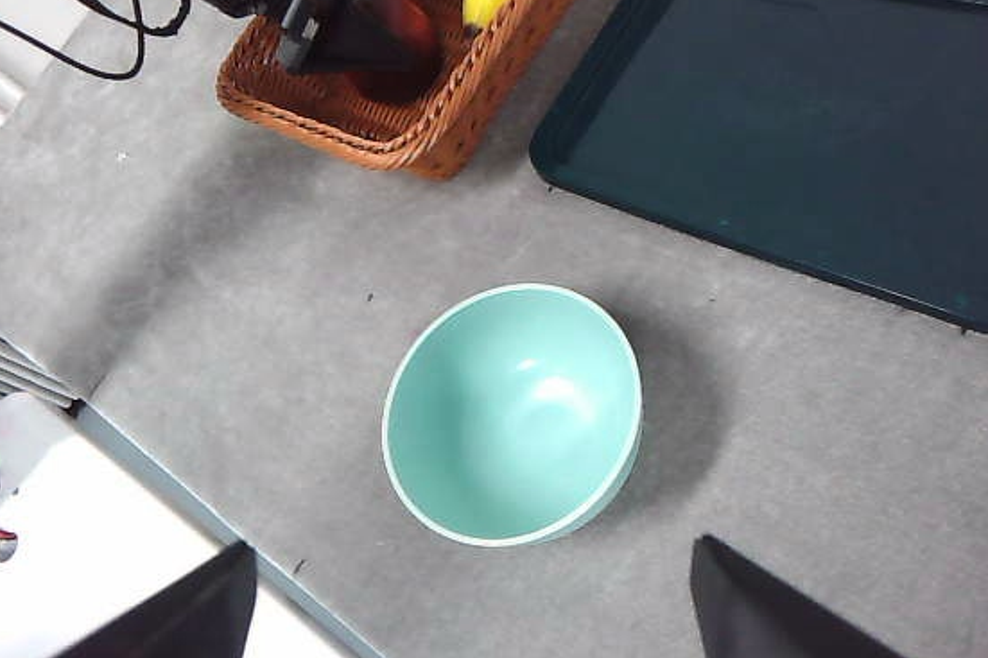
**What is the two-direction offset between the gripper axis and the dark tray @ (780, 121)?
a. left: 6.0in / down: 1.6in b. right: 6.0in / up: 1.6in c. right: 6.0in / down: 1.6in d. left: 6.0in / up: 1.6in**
b

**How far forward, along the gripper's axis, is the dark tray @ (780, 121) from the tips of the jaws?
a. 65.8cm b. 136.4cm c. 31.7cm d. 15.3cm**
c

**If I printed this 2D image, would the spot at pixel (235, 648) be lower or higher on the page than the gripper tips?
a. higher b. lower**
b

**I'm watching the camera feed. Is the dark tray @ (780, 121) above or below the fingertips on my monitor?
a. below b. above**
b

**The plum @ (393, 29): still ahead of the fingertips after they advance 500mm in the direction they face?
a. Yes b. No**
b

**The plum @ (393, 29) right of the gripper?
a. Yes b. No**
b

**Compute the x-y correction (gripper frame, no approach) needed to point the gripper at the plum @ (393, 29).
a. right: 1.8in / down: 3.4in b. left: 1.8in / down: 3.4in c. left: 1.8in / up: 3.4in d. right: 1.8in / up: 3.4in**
c

